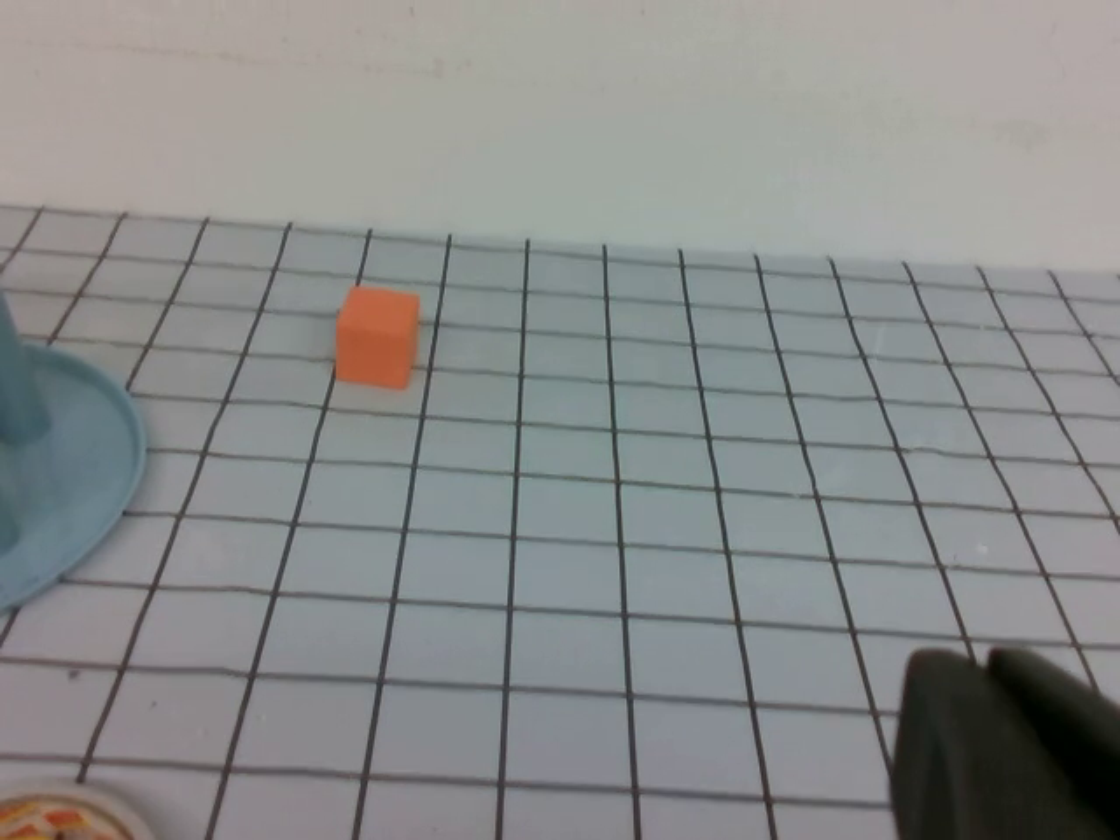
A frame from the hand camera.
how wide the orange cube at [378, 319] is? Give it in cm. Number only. 3.8
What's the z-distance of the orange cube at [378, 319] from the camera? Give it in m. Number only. 0.521
